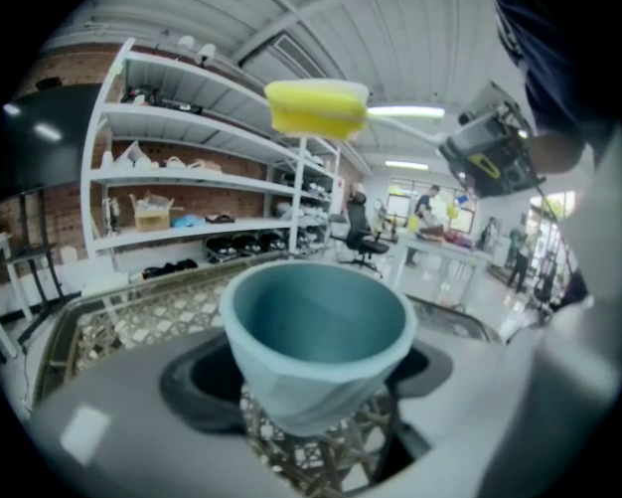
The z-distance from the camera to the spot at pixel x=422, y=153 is 112.7 inches.
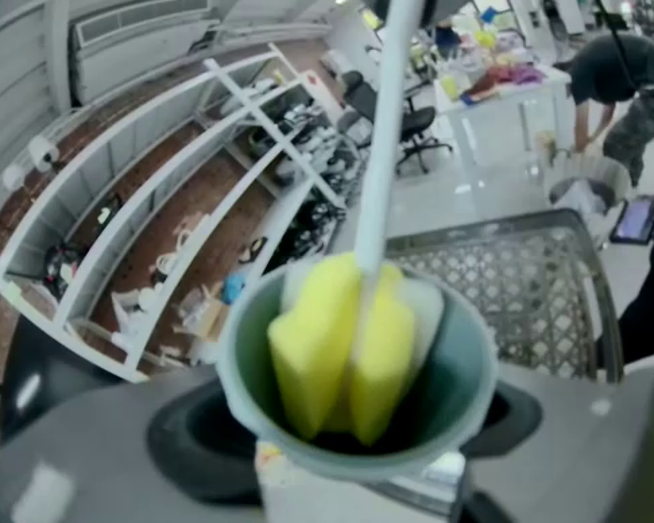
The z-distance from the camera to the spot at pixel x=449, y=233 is 18.2 inches.
